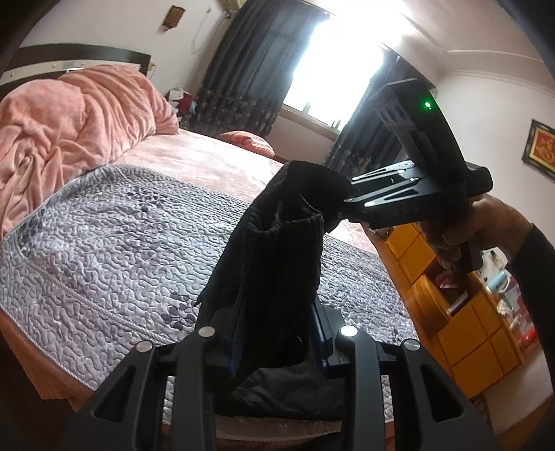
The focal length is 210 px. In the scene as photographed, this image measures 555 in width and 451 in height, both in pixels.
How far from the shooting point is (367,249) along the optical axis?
3.393ft

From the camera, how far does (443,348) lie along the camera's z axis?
1241 millimetres

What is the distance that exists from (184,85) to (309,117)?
195.9cm

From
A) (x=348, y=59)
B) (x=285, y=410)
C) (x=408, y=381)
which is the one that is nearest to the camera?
(x=408, y=381)

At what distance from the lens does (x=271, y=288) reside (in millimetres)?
101

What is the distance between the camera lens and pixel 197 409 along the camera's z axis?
0.041 m

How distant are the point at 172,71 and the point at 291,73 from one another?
1.683 m

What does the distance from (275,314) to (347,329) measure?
0.038 metres

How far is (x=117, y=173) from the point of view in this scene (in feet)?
1.902

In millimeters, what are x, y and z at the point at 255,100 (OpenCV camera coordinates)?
(-326, -1987, 2652)

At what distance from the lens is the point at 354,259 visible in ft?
2.877

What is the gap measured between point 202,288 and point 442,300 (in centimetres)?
206.7

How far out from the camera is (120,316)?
0.315 metres

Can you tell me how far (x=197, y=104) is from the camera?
2.602 metres

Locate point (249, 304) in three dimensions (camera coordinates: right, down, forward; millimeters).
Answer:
(-14, 33, 100)

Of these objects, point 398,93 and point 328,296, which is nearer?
point 398,93

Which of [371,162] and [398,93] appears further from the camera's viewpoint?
[371,162]

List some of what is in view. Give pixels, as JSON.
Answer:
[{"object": "bright window", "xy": [340, 59]}]
